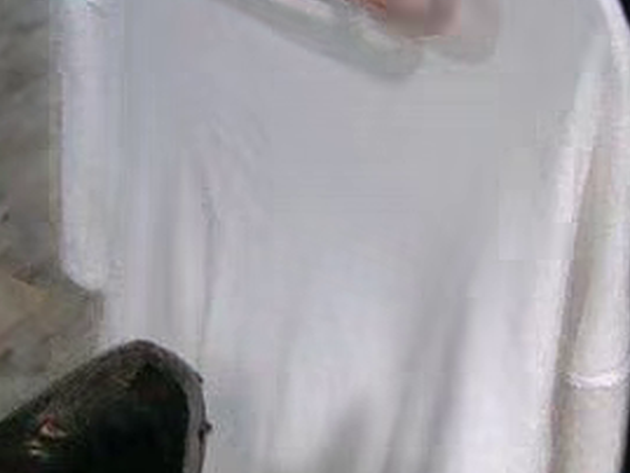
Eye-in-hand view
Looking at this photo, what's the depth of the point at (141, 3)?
54.7 cm.

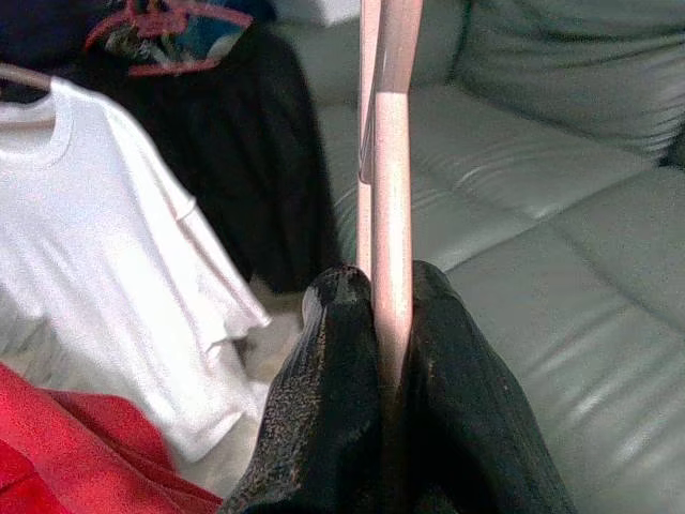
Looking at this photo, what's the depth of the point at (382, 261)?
7.3 cm.

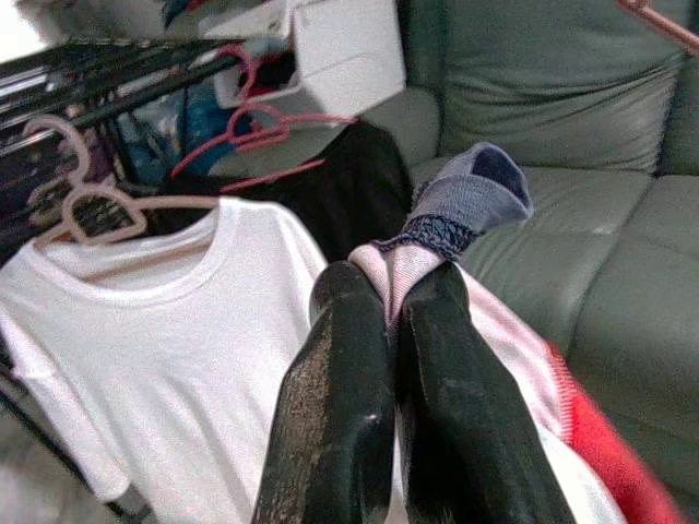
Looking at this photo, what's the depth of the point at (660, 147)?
90.0 cm.

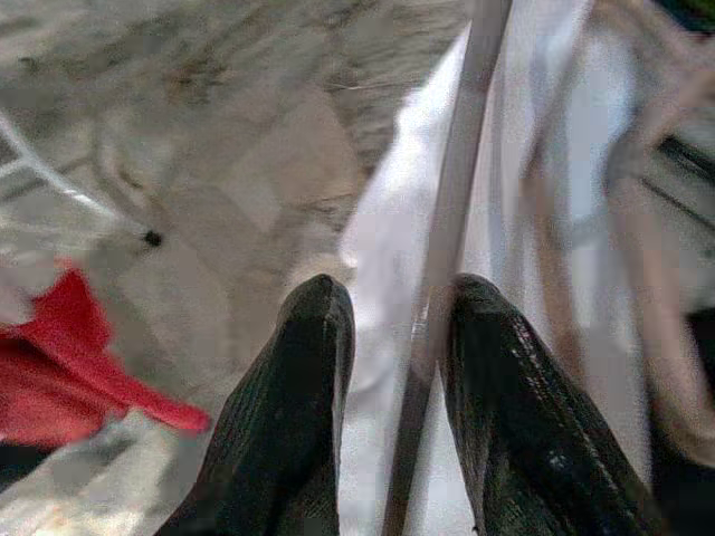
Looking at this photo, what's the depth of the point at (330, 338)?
7.1 cm.

